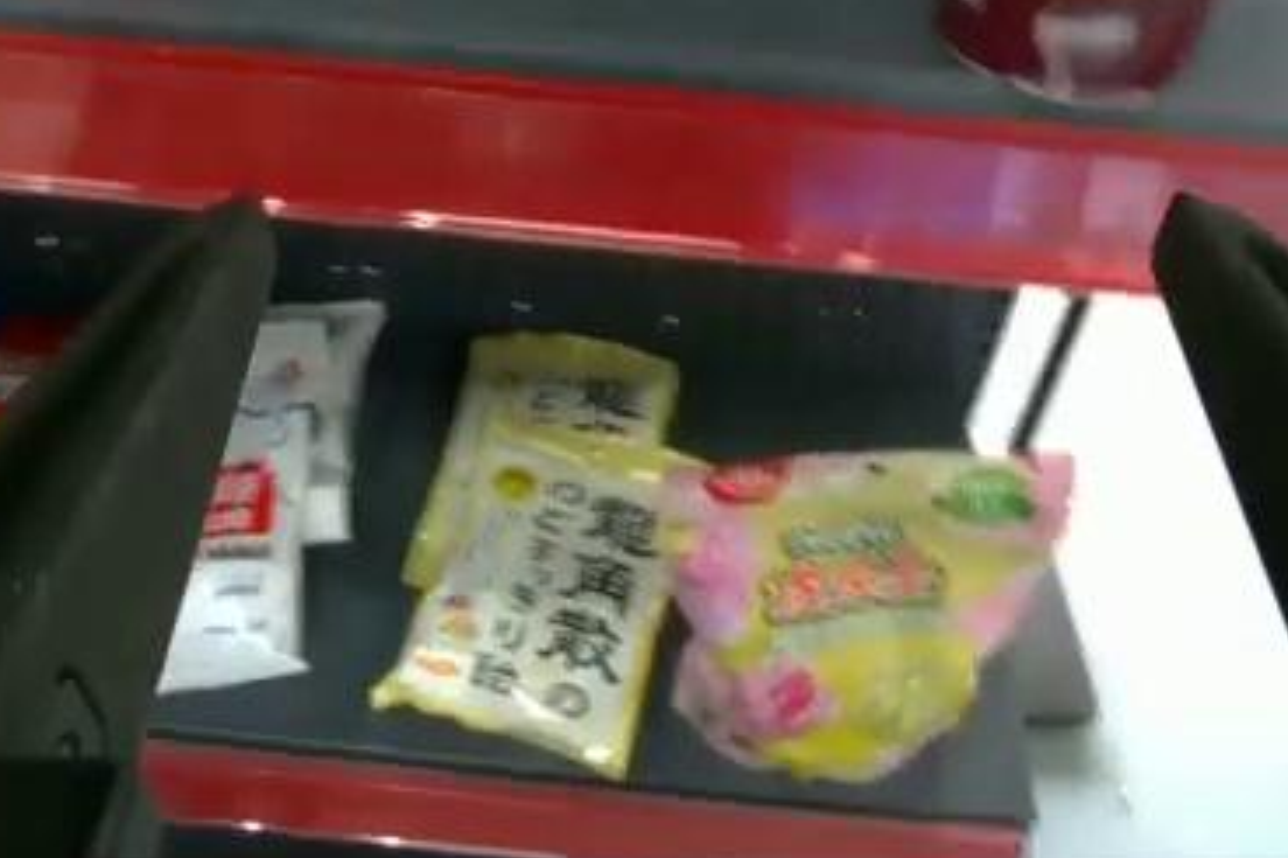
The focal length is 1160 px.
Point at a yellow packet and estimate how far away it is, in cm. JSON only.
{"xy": [526, 660], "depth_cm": 59.7}
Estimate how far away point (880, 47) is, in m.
0.287
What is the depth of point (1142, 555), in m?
1.327
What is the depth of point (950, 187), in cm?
27.6
